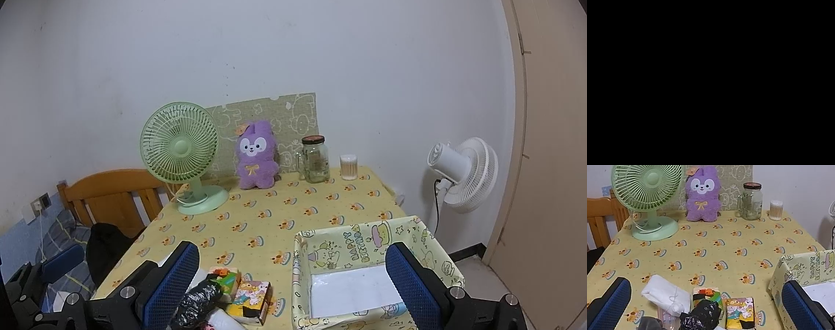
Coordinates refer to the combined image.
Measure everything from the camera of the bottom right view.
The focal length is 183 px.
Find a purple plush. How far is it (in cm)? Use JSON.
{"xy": [702, 195], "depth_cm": 66.8}
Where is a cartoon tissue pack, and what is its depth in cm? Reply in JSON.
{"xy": [739, 315], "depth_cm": 28.0}
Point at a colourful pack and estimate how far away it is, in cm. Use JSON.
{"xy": [705, 294], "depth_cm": 32.7}
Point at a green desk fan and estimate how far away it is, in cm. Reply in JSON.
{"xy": [647, 189], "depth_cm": 46.5}
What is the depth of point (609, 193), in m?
0.725
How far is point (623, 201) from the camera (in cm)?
46.4
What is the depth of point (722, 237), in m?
0.585
